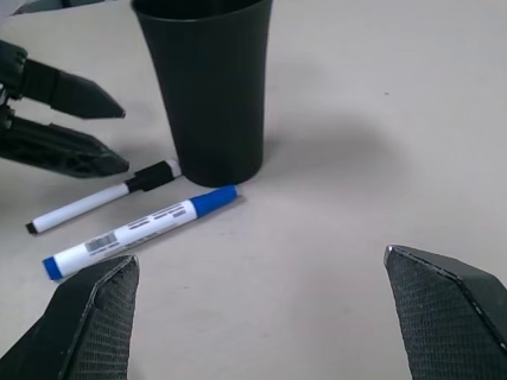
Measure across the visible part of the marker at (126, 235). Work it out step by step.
Real span: about 12.4 cm
Edges: (46, 271), (234, 188)
Span in pixels = sqrt((234 - 46)^2 + (271 - 188)^2) = 206 px
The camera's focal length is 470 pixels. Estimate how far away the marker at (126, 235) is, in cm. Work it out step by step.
Distance from the camera = focal length * real span / span in pixels = 470 * 12.4 / 206 = 28.3 cm
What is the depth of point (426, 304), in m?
0.085
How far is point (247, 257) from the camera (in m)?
0.268
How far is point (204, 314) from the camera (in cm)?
24.1
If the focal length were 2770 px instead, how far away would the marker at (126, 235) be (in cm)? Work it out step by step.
Distance from the camera = focal length * real span / span in pixels = 2770 * 12.4 / 206 = 166.7 cm
